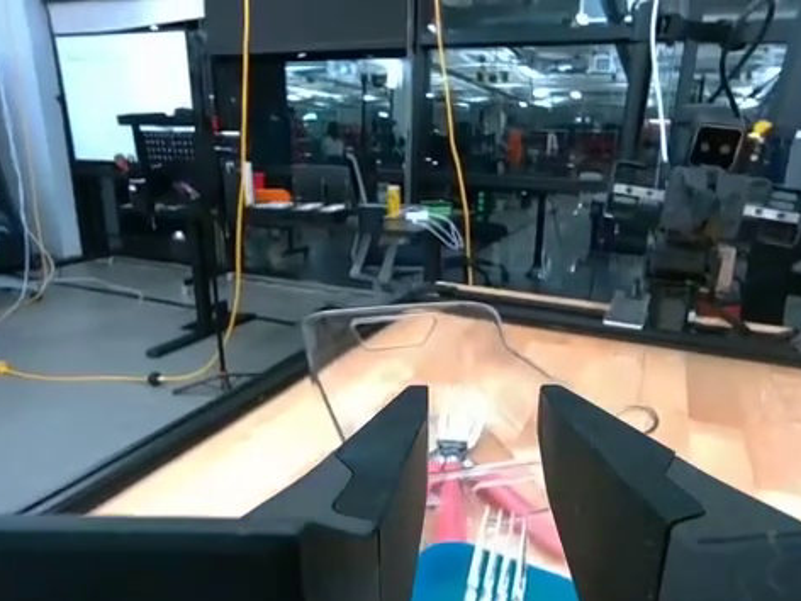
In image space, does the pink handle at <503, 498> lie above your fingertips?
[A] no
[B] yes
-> [A] no
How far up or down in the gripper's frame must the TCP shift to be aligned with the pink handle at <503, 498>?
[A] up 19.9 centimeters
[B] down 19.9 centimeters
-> [B] down 19.9 centimeters
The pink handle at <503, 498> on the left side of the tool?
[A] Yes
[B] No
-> [B] No
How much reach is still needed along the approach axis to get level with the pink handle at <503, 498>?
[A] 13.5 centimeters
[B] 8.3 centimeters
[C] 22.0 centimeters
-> [C] 22.0 centimeters
